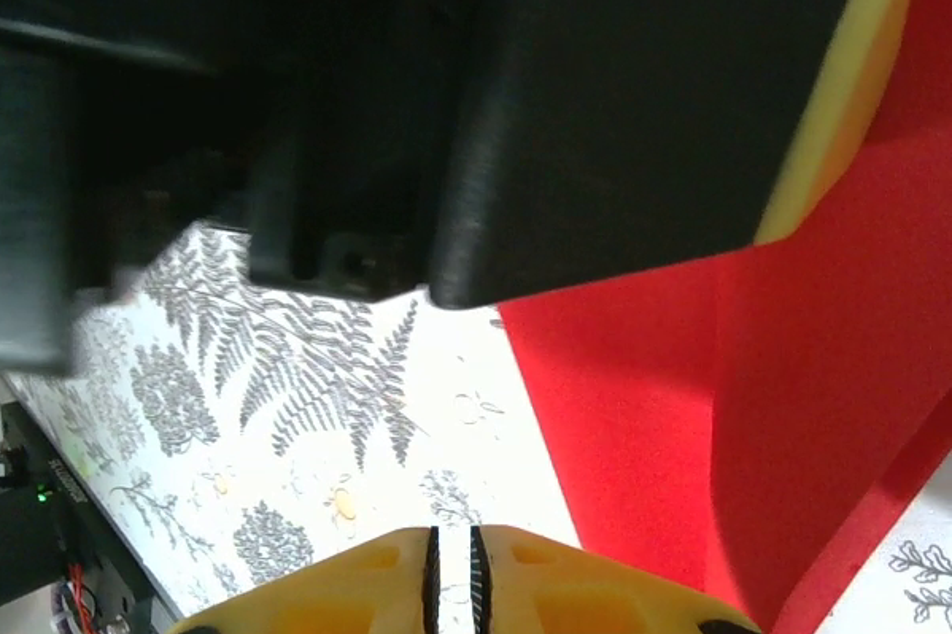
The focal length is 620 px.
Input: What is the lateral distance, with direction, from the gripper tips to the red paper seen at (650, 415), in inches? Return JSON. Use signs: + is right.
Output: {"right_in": 1.6}
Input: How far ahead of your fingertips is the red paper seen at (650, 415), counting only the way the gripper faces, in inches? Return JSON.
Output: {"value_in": 1.4}
